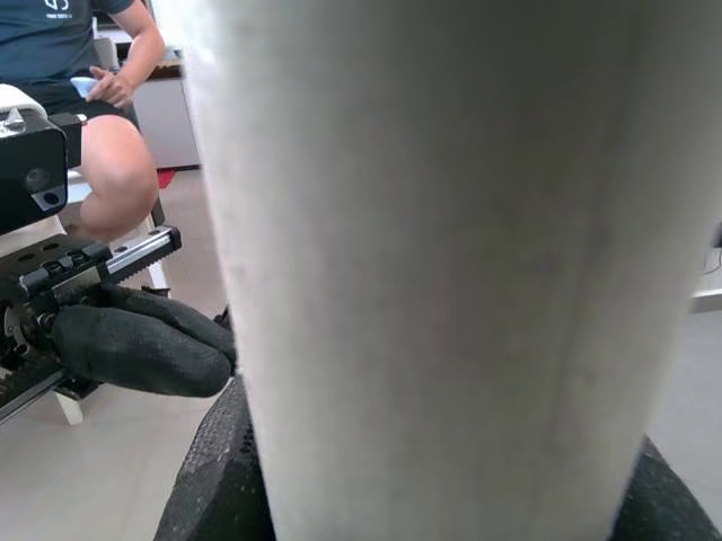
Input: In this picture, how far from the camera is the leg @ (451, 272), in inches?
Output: 2.1in
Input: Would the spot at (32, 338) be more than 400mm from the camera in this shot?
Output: No
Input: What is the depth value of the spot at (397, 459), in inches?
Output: 2.5in
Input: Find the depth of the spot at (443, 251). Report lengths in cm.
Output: 5.2cm
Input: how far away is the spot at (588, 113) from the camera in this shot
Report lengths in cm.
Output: 4.6cm
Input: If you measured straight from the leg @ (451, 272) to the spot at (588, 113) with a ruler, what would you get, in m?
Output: 0.022m
